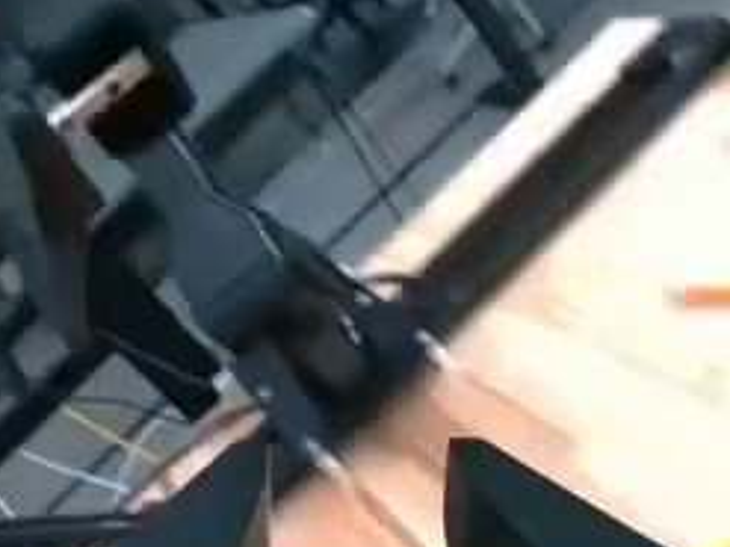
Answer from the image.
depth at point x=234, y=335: 62.6 cm
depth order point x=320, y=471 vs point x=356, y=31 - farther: Point x=356, y=31
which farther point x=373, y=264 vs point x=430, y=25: Point x=430, y=25
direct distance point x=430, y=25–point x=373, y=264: 323.3 cm
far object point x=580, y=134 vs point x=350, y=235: Point x=350, y=235
